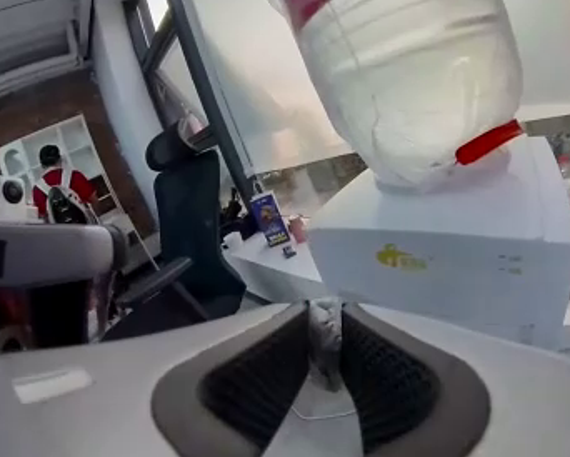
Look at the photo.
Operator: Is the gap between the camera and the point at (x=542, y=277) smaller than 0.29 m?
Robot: yes
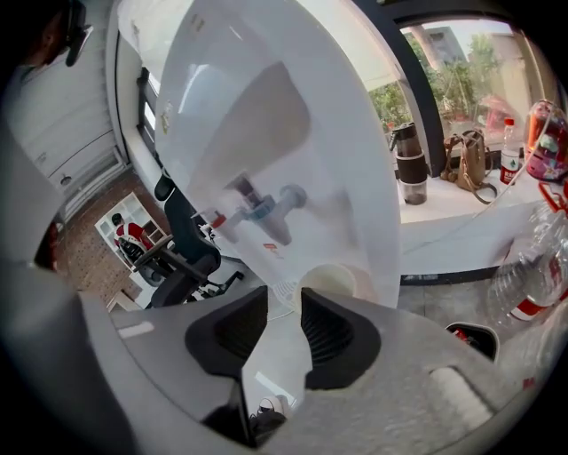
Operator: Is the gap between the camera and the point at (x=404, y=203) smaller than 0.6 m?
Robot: yes
